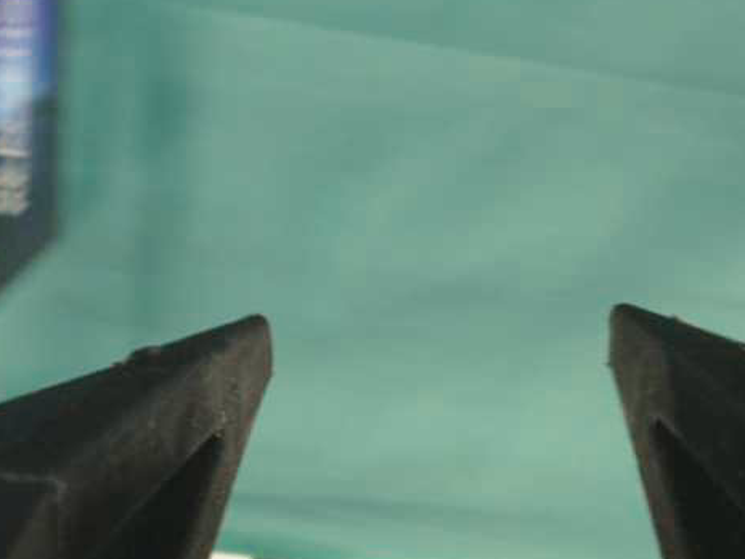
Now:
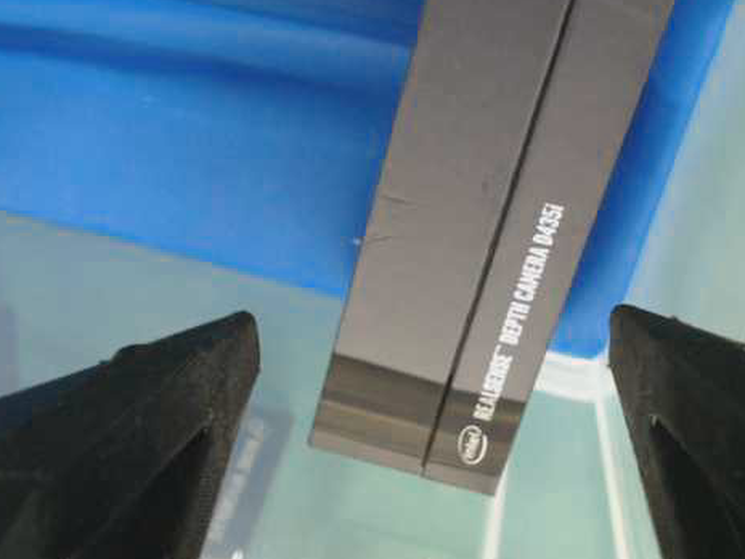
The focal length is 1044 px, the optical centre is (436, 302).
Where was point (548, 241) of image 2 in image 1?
out of view
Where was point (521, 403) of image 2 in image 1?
out of view
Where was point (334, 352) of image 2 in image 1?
out of view
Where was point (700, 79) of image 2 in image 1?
out of view
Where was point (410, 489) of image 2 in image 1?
out of view
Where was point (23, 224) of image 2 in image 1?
out of view
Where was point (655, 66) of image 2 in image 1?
out of view
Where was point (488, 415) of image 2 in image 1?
out of view
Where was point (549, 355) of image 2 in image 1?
out of view
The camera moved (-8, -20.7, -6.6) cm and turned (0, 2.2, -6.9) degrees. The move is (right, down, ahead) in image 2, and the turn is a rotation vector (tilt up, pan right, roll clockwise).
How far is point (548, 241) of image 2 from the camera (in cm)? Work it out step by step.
Match in image 1: out of view, so can't triangulate
Estimated depth ≈ 24.8 cm
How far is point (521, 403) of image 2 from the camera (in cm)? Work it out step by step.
Match in image 1: out of view, so can't triangulate
Estimated depth ≈ 26.7 cm
